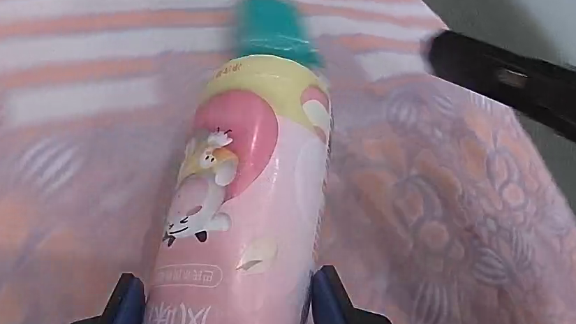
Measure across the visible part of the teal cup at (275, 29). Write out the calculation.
Actual size ≈ 3.9 cm
Endpoints: (235, 24), (308, 34)
Size in the image = √((308 − 235)² + (34 − 24)²) = 74 px
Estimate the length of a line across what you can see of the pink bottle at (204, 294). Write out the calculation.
Actual size ≈ 4.4 cm
Endpoints: (146, 285), (305, 312)
Size in the image = √((305 − 146)² + (312 − 285)²) = 161 px
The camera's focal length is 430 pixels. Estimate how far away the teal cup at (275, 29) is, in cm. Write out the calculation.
Distance = focal length × actual size / size in the image = 430 × 3.9 / 74 = 22.7 cm
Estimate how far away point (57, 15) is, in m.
0.22
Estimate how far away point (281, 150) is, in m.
0.12
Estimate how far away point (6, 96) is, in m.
0.18
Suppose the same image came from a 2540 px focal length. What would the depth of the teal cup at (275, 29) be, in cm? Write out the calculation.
Distance = focal length × actual size / size in the image = 2540 × 3.9 / 74 = 133.9 cm
